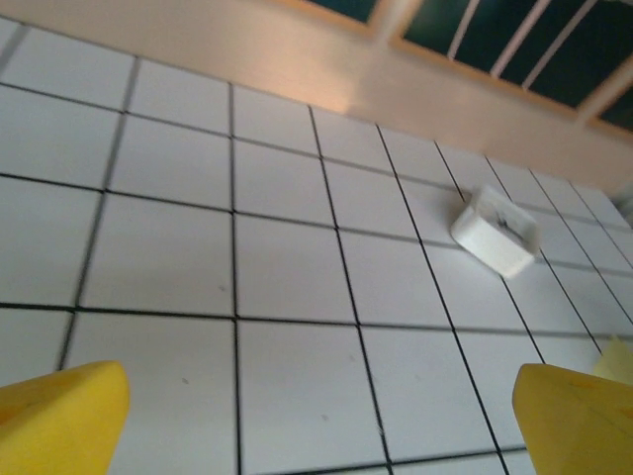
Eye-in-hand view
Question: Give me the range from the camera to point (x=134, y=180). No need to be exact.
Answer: 31cm

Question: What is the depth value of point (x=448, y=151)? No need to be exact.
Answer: 57cm

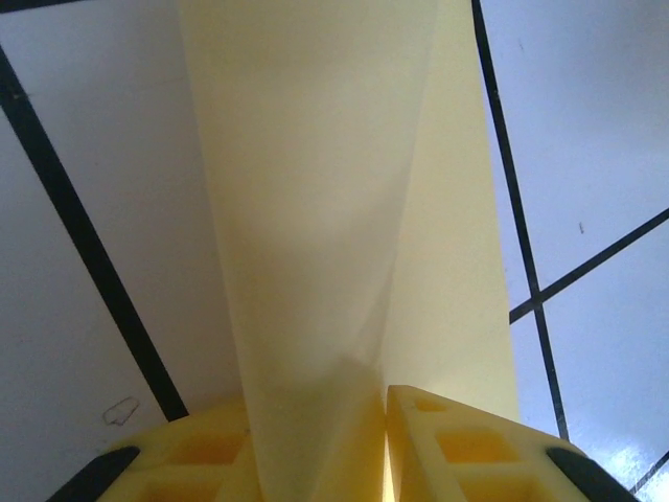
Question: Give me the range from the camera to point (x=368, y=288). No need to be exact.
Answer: 10cm

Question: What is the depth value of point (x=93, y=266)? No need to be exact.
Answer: 7cm

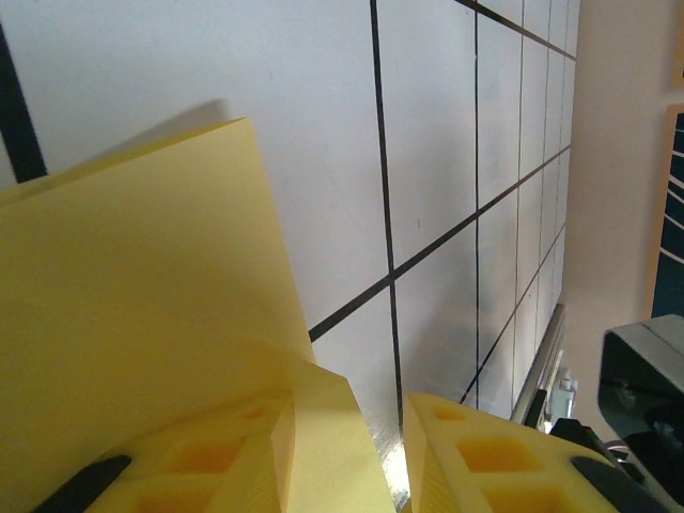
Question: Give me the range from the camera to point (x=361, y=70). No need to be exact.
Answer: 12cm

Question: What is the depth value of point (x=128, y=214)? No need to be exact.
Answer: 7cm

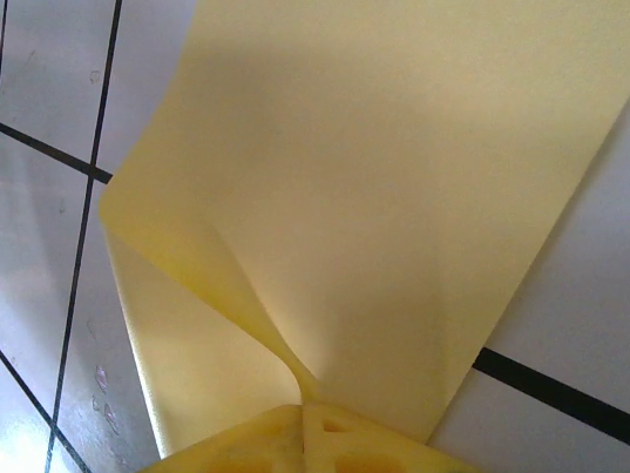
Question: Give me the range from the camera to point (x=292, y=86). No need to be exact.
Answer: 10cm

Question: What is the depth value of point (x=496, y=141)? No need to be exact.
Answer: 7cm

